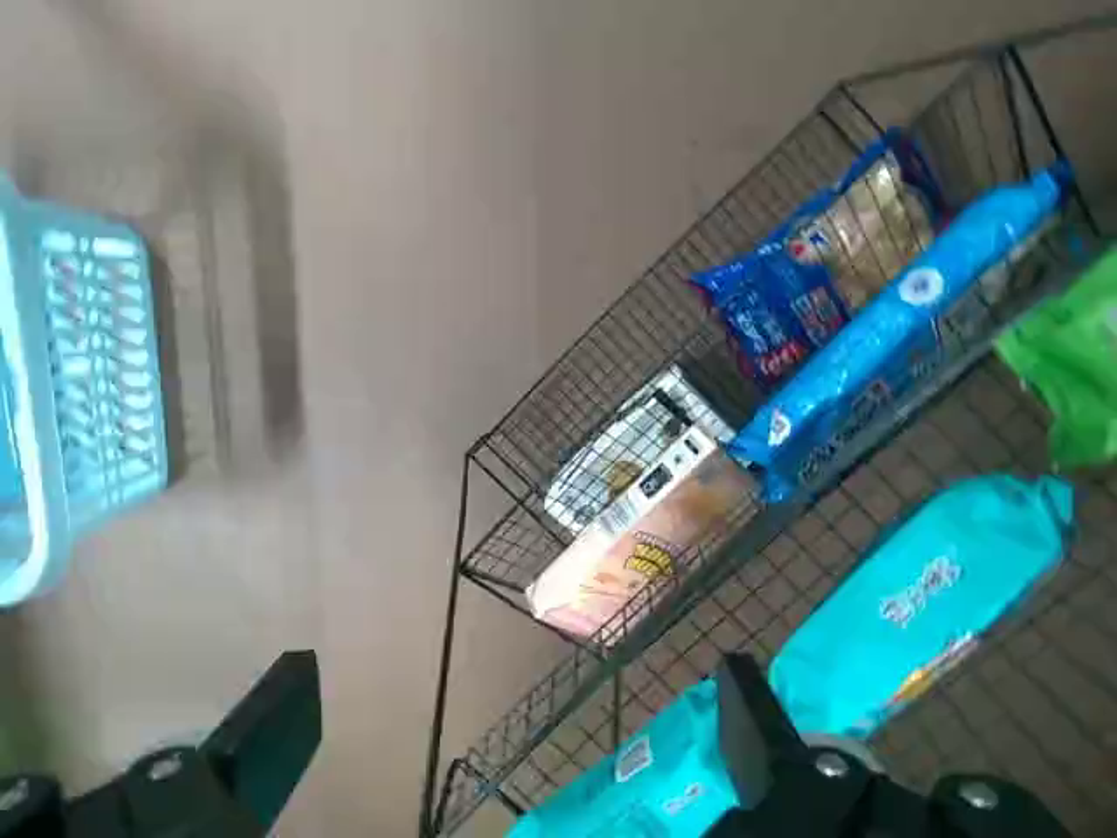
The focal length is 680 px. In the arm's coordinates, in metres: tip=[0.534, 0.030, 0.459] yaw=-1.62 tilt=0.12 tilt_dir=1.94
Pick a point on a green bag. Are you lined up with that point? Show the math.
Green bag: at (1063, 350)
Where the gripper would land: (607, 400)
Gap right in the image ≈ 0.150 m
Gap up in the image ≈ 0.066 m
Image right, in the arm's axes = (cos(yaw), sin(yaw)) = (cos(-1.62), sin(-1.62)) = (-0.049, -0.999)
Image up, in the arm's axes = (-sin(yaw), cos(yaw)) = (0.999, -0.049)
Move = gap right * image right + gap up * image up = 0.150 * (-0.049, -0.999) + 0.066 * (0.999, -0.049) = (0.059, -0.153) m
Goal = tip + move = (0.534, 0.030) + (0.059, -0.153) = (0.593, -0.123) m
Length of the move = sqrt(0.059^2 + (-0.153)^2) = 0.164 m
Lined up (within 0.02 m)? 0.164 >= 0.02, so no
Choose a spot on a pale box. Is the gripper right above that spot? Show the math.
Pale box: at (639, 524)
Where the gripper would land: (607, 400)
Gap right in the image ≈ 0.027 m
Gap up in the image ≈ -0.049 m
Image right, in the arm's axes = (cos(yaw), sin(yaw)) = (cos(-1.62), sin(-1.62)) = (-0.049, -0.999)
Image up, in the arm's axes = (-sin(yaw), cos(yaw)) = (0.999, -0.049)
Move = gap right * image right + gap up * image up = 0.027 * (-0.049, -0.999) + (-0.049) * (0.999, -0.049) = (-0.050, -0.025) m
Goal = tip + move = (0.534, 0.030) + (-0.050, -0.025) = (0.484, 0.005) m
Length of the move = sqrt((-0.050)^2 + (-0.025)^2) = 0.056 m
Lined up (within 0.02 m)? 0.056 >= 0.02, so no
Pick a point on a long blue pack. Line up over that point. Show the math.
Long blue pack: at (910, 306)
Where the gripper would land: (607, 400)
Gap right in the image ≈ 0.175 m
Gap up in the image ≈ 0.080 m
Image right, in the arm's axes = (cos(yaw), sin(yaw)) = (cos(-1.62), sin(-1.62)) = (-0.049, -0.999)
Image up, in the arm's axes = (-sin(yaw), cos(yaw)) = (0.999, -0.049)
Move = gap right * image right + gap up * image up = 0.175 * (-0.049, -0.999) + 0.080 * (0.999, -0.049) = (0.071, -0.179) m
Goal = tip + move = (0.534, 0.030) + (0.071, -0.179) = (0.605, -0.149) m
Length of the move = sqrt(0.071^2 + (-0.179)^2) = 0.193 m
Lined up to begin with (within 0.02 m)? 0.193 >= 0.02, so no
